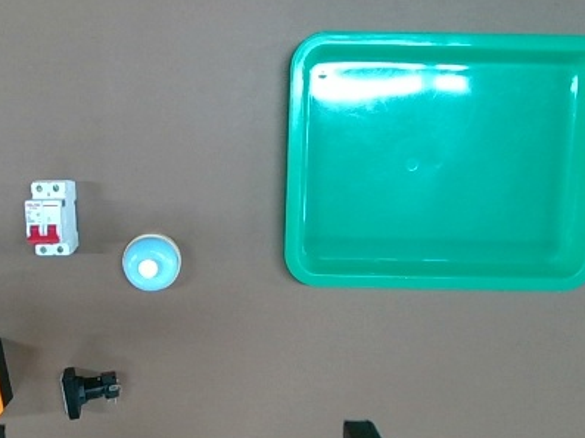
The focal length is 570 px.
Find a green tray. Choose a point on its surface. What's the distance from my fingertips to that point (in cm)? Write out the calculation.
Where the fingertips would meet: at (175, 432), depth ≈ 16.4 cm
Green tray: at (450, 152), depth ≈ 61.3 cm
Ahead = object depth - fingertip depth = 61.3 - 16.4 = 44.9 cm
Right of the fingertips ≈ 26.7 cm
Down from the fingertips ≈ -13.8 cm
Distance = √(ahead² + right² + down²) = √(44.9² + 26.7² + (-13.8)²) = 54.0 cm
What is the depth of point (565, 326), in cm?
64.0
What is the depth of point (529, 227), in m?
0.623
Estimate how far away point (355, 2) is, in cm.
59.4
